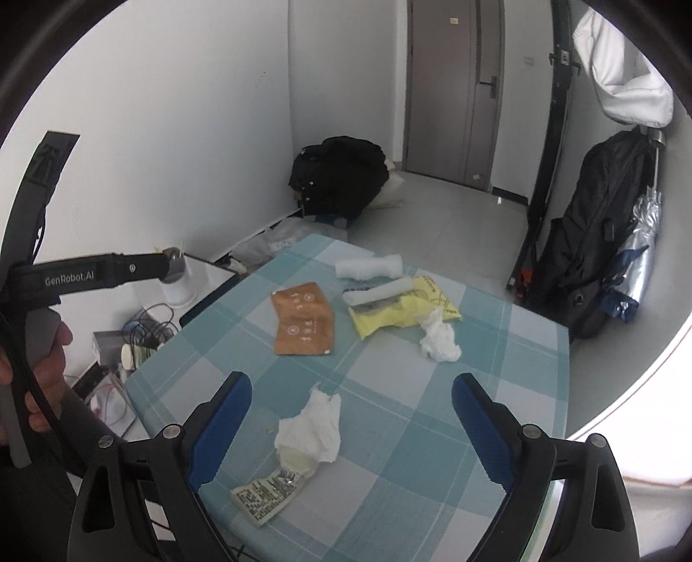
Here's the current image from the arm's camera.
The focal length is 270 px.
Input: What's the z-distance of the checked tabletop at pixel x=402, y=437 from the camera?
(A) 20.5 centimeters
(B) 7.1 centimeters
(C) 34.8 centimeters
(D) 12.1 centimeters
Output: (A)
Input: Work out whether the crumpled tissue at pixel x=312, y=426 or the white roll at pixel x=377, y=294 is the more distant one.
(A) the white roll
(B) the crumpled tissue
Output: (A)
Input: Say whether the printed wrapper at pixel x=268, y=491 is located less than 7 centimeters from the camera that shot this.
(A) No
(B) Yes
Output: (A)
Input: What distance is the white wad at pixel x=369, y=266 from the camera at?
(A) 34.3 centimeters
(B) 11.3 centimeters
(C) 59.7 centimeters
(D) 19.7 centimeters
Output: (A)
Input: Please tell me the depth of the yellow bag at pixel x=407, y=311 as seen from the camera.
(A) 29.1 centimeters
(B) 50.7 centimeters
(C) 9.6 centimeters
(D) 16.7 centimeters
Output: (A)
Input: Tell me which of the orange sachet at pixel x=304, y=318 and pixel x=485, y=194 is more distant from the lens.
(A) the orange sachet at pixel x=304, y=318
(B) pixel x=485, y=194
Output: (B)
Input: Please tell me the depth of pixel x=271, y=368 as seen from the camera.
(A) 88.5 centimeters
(B) 25.7 centimeters
(C) 58.6 centimeters
(D) 38.8 centimeters
Output: (B)
Input: Is pixel x=466, y=226 in excess of 90 centimeters from the lens?
(A) Yes
(B) No
Output: (A)
